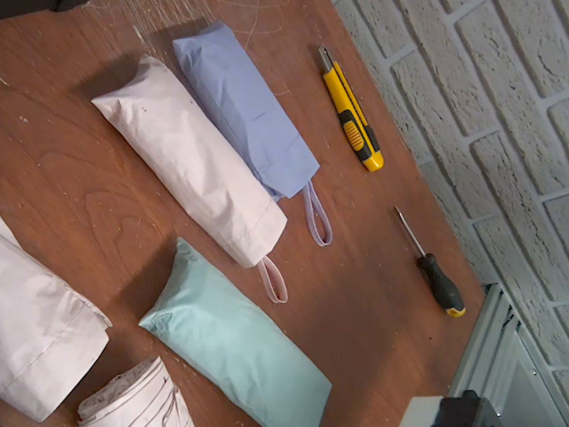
I'd like the distance from the camera to the screwdriver at pixel column 433, row 276.

Close to 59.9 centimetres.

Find the depth of the point at column 387, row 243.

I'd say 56.3 centimetres.

Along the viewing direction, how far away is the point at column 547, row 409?

73.3 centimetres.

Let me know the depth of the point at column 69, row 215.

About 27.8 centimetres from the camera.

Need depth of the point at column 62, row 46 from the camera.

Estimated at 31.7 centimetres.

How far from the camera would you say the point at column 501, row 85 is?

The depth is 64.4 centimetres.

